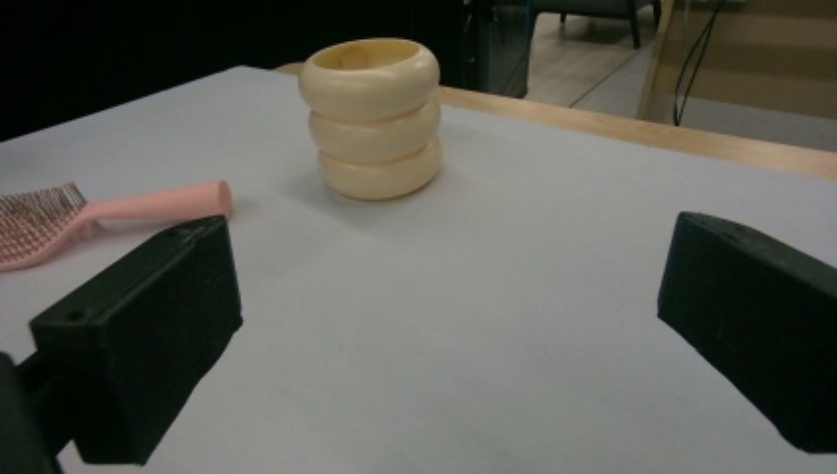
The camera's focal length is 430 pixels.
open gripper how much for the cream ringed cup near (376, 117)? (Unit: metres)
Answer: 0.096 metres
camera to the cream ringed cup near (376, 117) distance pls
(Unit: metres)
Answer: 0.292 metres
